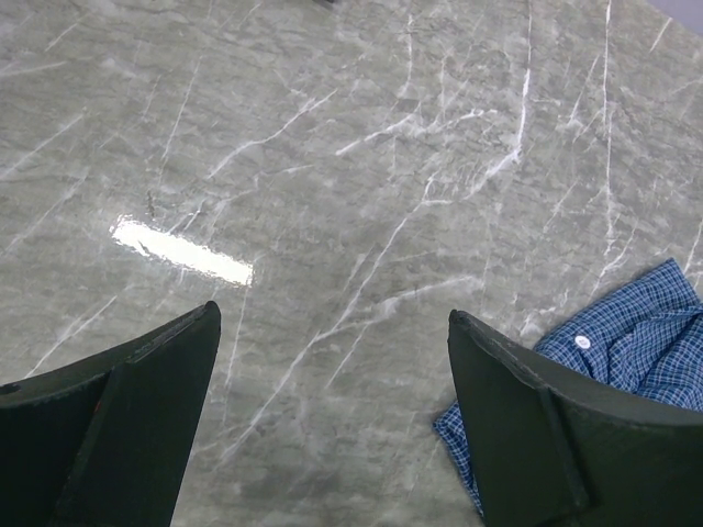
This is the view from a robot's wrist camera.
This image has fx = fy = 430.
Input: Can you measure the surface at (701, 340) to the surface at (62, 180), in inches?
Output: 20.9
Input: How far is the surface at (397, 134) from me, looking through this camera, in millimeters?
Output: 371
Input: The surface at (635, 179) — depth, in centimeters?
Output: 44.8
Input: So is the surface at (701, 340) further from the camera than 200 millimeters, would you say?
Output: yes
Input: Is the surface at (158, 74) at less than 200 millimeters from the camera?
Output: no
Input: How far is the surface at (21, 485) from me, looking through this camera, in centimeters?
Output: 6.3
